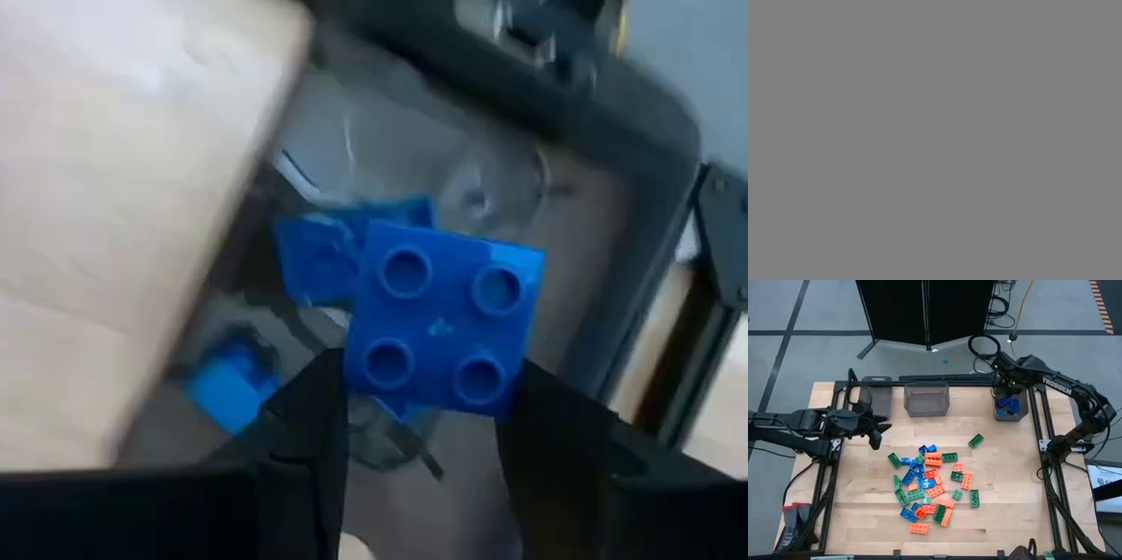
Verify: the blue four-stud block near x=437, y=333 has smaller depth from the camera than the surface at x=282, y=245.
yep
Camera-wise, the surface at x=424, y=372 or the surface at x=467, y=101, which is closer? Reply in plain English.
The closer one is the surface at x=424, y=372.
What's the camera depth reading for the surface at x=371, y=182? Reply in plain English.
22.5 centimetres.
